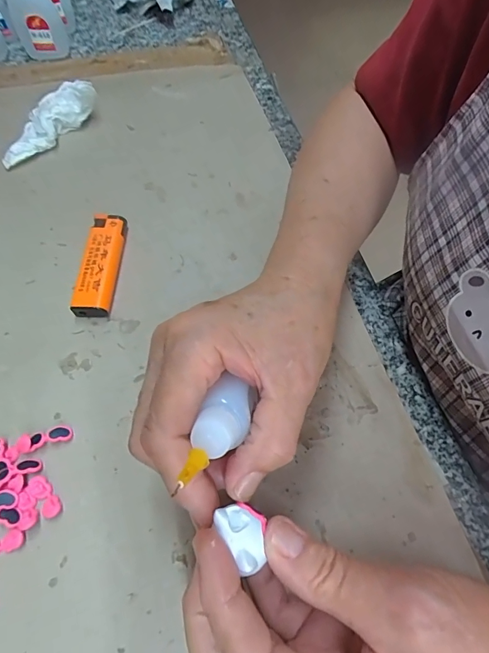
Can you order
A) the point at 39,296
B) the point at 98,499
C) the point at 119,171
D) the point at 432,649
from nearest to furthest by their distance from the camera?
the point at 432,649 → the point at 98,499 → the point at 39,296 → the point at 119,171

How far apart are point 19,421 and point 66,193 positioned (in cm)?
18.1

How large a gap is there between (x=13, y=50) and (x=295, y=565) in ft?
1.856

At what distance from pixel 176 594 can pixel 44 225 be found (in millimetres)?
266

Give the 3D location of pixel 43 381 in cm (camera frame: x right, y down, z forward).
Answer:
(-12.2, 3.4, 25.3)

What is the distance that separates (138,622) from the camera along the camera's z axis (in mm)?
187

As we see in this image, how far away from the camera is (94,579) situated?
0.647 ft

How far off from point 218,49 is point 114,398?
401 millimetres

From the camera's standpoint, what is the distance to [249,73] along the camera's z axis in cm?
42.8

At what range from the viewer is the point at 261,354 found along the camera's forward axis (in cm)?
16.6

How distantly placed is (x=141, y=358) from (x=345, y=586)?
0.575 ft

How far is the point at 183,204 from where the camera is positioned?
32.3cm

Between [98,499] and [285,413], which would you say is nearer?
[285,413]

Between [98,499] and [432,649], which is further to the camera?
[98,499]

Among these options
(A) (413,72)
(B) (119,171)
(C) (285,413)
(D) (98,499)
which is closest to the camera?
(C) (285,413)

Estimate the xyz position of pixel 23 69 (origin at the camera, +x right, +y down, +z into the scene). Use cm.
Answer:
(-22.4, -26.4, 43.2)

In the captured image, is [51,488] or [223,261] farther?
[223,261]

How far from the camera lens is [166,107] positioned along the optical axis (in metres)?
0.395

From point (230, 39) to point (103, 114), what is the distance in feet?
0.677

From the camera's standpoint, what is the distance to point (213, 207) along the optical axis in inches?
12.55

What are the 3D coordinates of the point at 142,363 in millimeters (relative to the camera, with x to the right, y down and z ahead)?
(-64, 23, 256)

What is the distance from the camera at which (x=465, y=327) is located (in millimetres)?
188

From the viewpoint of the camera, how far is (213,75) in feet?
1.372
